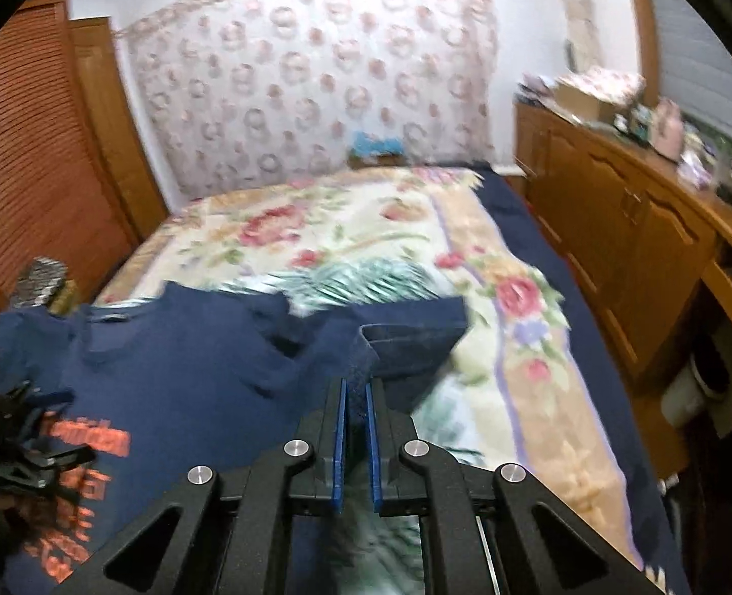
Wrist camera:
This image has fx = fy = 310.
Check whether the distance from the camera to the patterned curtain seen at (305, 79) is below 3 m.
Yes
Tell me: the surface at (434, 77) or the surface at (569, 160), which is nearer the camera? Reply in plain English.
The surface at (569, 160) is closest.
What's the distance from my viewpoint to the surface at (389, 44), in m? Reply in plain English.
Looks like 1.26 m.
